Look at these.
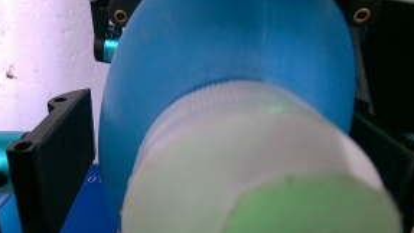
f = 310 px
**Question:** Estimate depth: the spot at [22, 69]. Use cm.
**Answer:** 27.0

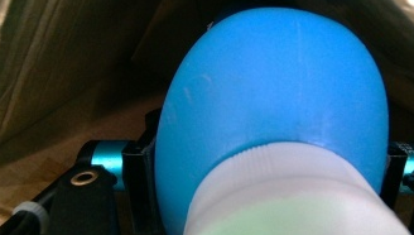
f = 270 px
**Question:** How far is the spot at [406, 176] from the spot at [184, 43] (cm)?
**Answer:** 16.7

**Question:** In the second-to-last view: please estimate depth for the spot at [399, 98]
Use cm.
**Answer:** 36.2

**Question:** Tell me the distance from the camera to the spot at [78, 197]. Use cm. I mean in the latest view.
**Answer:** 7.5

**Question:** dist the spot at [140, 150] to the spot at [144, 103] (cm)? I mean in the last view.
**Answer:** 9.8

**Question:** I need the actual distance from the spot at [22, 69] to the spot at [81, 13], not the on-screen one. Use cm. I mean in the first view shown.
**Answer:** 7.7

